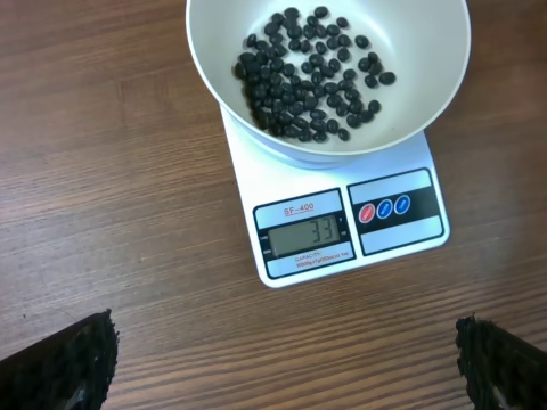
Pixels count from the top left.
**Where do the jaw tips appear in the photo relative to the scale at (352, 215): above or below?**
In the photo, the jaw tips are below the scale at (352, 215).

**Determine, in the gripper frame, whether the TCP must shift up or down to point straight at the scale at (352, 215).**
It's down in the gripper's frame.

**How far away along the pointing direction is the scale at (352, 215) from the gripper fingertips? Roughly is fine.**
Around 18 centimetres to go.

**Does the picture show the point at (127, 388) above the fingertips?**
No.

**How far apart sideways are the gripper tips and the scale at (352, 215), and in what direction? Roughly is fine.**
Just about 4 centimetres to the right.

